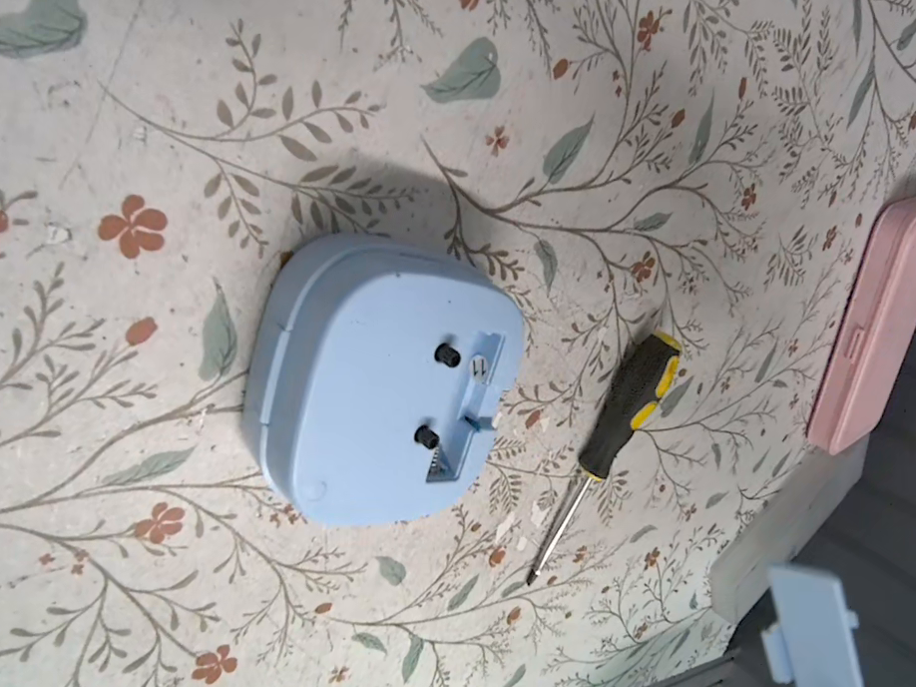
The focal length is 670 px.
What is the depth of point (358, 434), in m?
0.217
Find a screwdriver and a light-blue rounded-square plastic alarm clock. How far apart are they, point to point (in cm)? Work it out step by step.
Screwdriver: at (648, 370), depth ≈ 35.1 cm
Light-blue rounded-square plastic alarm clock: at (388, 353), depth ≈ 21.1 cm
Difference across the image ≈ 11.7 cm
Depth difference = 35.1 − 21.1 = 14.0 cm
Total distance = √(difference across the image² + depth difference²) = √(11.7² + 14.0²) = 18.2 cm
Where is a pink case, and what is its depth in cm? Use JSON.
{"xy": [913, 225], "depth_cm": 48.6}
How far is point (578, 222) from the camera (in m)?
0.299
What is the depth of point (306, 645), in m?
0.298
